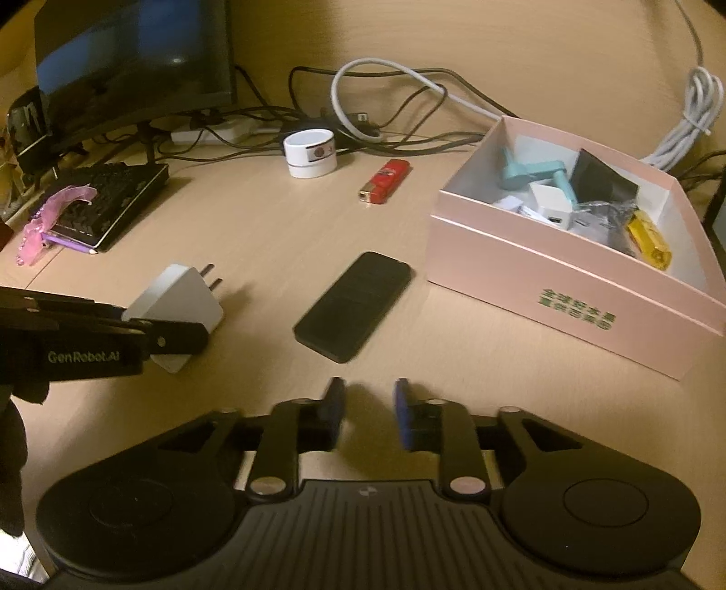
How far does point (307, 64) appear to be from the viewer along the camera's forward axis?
15.02 inches

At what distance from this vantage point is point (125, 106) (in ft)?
1.184

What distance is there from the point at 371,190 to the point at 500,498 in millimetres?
281

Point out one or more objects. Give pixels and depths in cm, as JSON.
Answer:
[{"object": "white round container", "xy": [310, 154], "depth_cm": 32.2}, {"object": "pink box", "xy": [567, 277], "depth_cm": 16.3}, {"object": "red lighter", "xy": [384, 182], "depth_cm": 30.6}, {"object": "black phone", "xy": [353, 307], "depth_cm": 21.4}, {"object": "keyboard", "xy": [108, 204], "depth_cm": 29.9}]

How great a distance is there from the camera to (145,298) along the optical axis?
0.170 metres

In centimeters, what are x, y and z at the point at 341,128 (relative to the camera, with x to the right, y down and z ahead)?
(-2.7, -20.7, 35.7)

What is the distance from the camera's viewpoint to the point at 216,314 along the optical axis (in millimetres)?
206

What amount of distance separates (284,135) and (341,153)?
0.078m

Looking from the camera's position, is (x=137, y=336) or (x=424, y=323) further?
(x=424, y=323)

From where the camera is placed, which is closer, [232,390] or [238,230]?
[232,390]

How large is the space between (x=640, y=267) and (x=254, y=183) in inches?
14.27

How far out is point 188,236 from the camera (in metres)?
0.293

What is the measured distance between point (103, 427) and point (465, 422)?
0.218 m

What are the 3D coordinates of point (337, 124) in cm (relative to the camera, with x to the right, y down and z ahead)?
(-3.1, -21.4, 36.0)

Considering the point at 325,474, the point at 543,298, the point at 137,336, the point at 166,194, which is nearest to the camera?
the point at 137,336

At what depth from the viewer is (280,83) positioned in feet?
1.376

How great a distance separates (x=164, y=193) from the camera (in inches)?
14.54

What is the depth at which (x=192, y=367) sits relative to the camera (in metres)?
0.194
